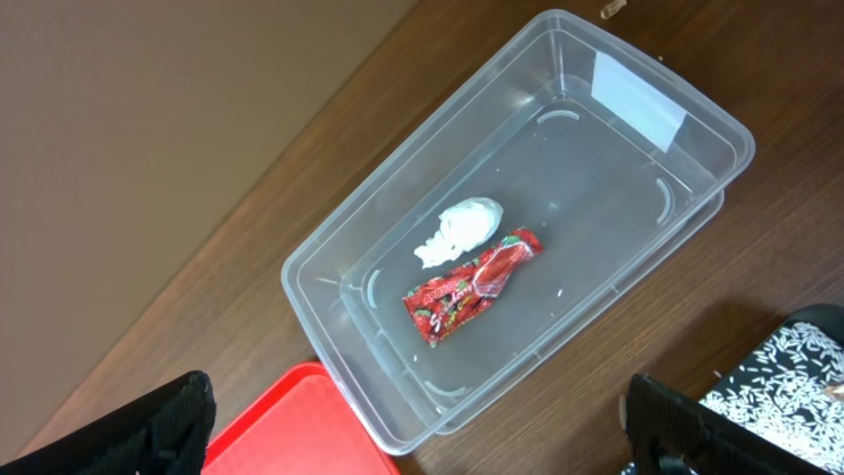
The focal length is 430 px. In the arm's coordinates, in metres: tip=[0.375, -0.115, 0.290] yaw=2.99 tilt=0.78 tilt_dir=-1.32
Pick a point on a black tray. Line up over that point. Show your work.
Black tray: at (822, 323)
Going straight down, the gripper lands at: (545, 367)
Error right in the picture ≈ 0.191 m
Error up in the picture ≈ 0.032 m
Picture right, in the arm's axes = (cos(yaw), sin(yaw)) = (cos(2.99), sin(2.99)) = (-0.989, 0.151)
Picture up, in the arm's axes = (-sin(yaw), cos(yaw)) = (-0.151, -0.989)
Move = error right × picture right + error up × picture up = 0.191 × (-0.989, 0.151) + 0.032 × (-0.151, -0.989) = (-0.194, -0.003) m
Goal = tip + move = (0.375, -0.115) + (-0.194, -0.003) = (0.181, -0.118) m
Length of the move = √((-0.194)² + (-0.003)²) = 0.194 m
Already lined up (within 0.02 m)? 0.194 ≥ 0.02, so no
